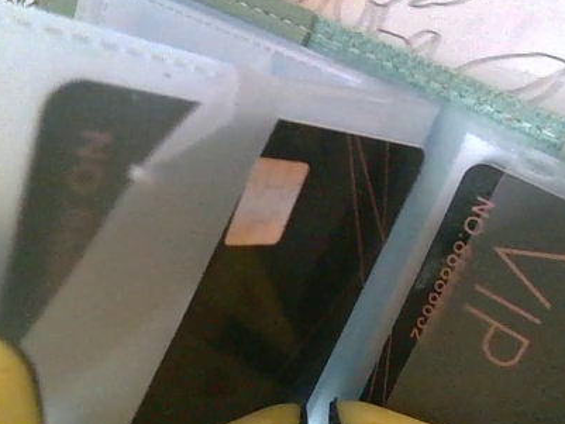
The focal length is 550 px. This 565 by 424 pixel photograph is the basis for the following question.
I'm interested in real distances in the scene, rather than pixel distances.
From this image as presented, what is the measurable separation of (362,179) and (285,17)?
1.27 inches

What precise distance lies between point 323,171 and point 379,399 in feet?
0.147

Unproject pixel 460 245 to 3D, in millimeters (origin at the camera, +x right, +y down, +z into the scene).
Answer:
(28, 5, 84)

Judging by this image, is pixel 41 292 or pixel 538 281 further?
pixel 538 281

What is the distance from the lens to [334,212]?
7.8 cm

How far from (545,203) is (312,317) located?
3.9cm

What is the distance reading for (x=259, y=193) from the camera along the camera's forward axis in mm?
67

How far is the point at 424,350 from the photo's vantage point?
0.292 feet

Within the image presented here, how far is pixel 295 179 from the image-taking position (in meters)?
0.070

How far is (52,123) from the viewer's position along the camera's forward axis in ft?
0.151

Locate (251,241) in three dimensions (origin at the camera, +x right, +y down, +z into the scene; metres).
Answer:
(-0.004, 0.004, 0.069)

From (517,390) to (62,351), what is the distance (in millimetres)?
65

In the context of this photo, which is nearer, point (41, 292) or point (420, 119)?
point (41, 292)

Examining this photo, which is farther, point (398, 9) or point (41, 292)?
point (398, 9)

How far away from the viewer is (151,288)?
0.062m

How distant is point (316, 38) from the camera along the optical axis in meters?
0.090

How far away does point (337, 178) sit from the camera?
7.5 cm

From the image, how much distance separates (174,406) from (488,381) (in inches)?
1.89

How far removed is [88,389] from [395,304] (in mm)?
50

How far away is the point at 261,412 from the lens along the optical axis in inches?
3.30

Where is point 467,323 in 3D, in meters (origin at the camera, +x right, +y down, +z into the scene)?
(0.029, 0.018, 0.085)
